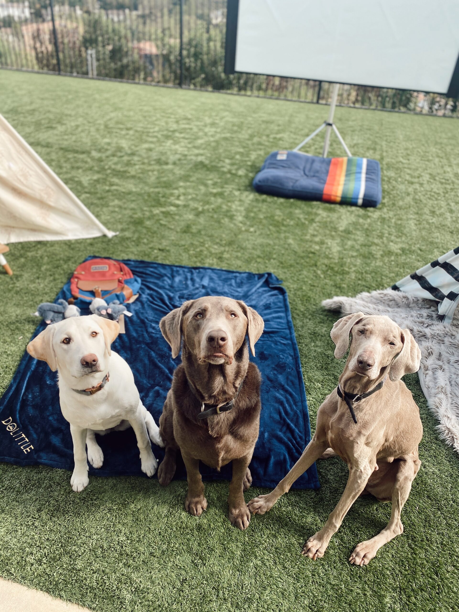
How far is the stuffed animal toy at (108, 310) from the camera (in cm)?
369.5
